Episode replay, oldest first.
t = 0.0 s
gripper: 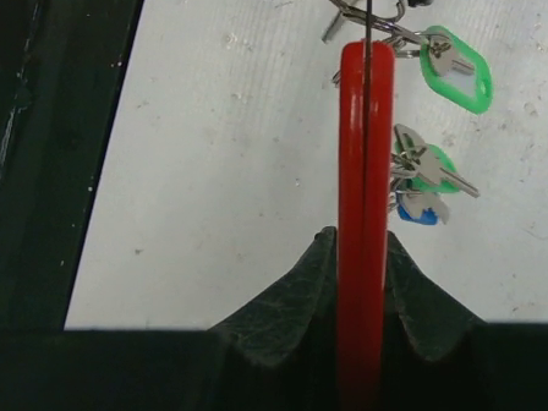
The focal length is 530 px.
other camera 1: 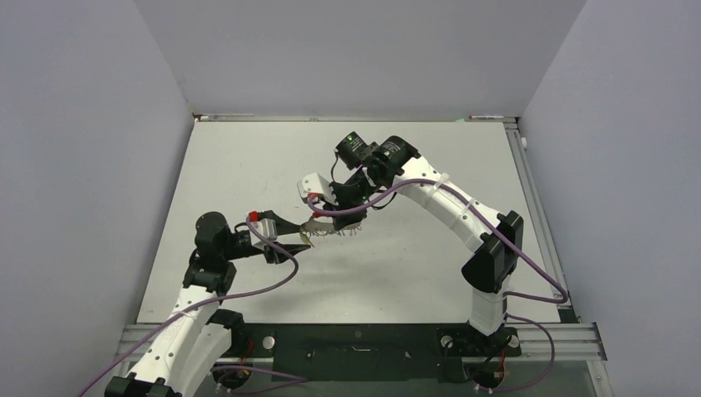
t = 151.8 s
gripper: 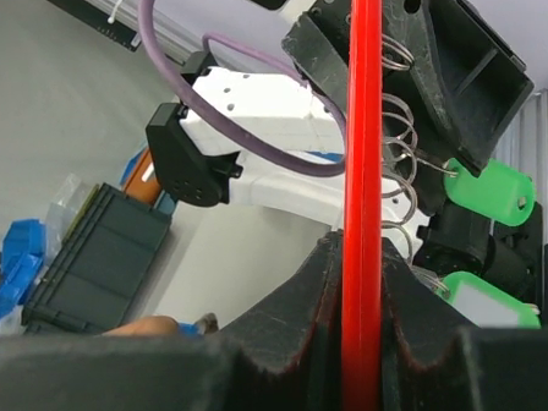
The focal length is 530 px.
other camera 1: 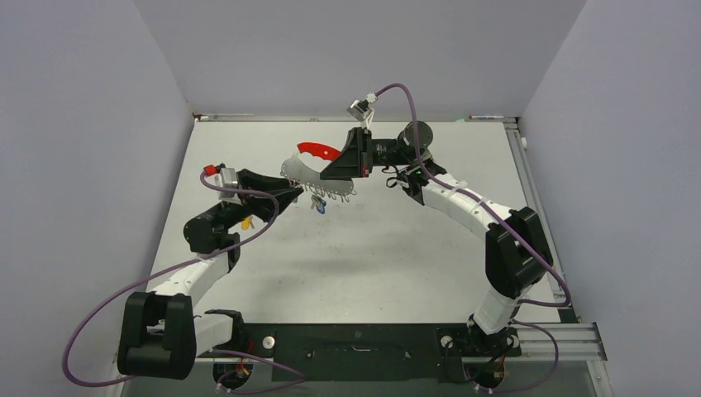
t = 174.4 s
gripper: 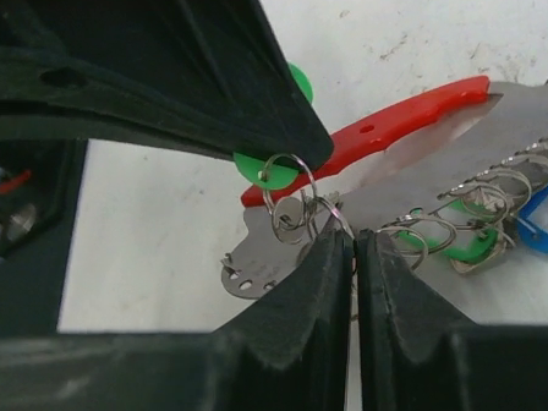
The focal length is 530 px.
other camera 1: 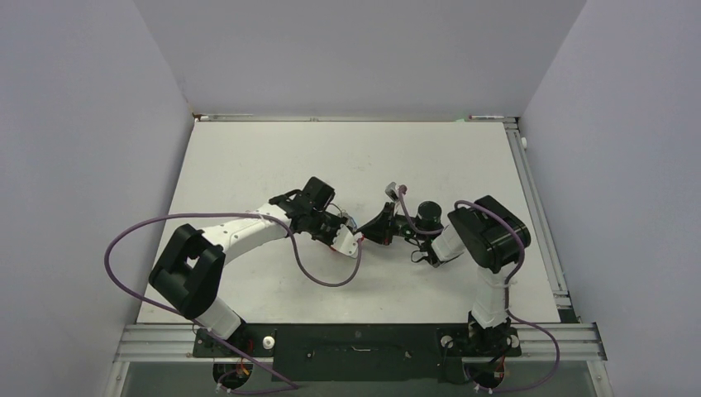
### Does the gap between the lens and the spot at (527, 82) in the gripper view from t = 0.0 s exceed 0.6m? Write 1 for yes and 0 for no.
0

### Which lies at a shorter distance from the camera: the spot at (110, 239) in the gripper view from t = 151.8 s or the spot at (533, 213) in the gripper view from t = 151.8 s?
The spot at (533, 213) in the gripper view from t = 151.8 s

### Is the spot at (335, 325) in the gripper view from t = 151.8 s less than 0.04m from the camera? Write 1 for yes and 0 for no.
0

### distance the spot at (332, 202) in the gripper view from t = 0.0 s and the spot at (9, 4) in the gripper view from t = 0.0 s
0.246m

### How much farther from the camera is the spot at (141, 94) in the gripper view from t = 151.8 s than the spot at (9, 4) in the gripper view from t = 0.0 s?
2.666m

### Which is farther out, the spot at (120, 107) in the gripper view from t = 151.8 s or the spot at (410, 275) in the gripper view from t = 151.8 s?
The spot at (120, 107) in the gripper view from t = 151.8 s

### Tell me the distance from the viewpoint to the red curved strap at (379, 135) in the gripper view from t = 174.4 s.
0.201m

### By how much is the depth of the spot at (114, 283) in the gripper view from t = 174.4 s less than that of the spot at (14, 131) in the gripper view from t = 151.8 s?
2.433m

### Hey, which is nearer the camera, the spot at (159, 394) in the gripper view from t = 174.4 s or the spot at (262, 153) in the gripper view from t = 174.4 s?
The spot at (159, 394) in the gripper view from t = 174.4 s

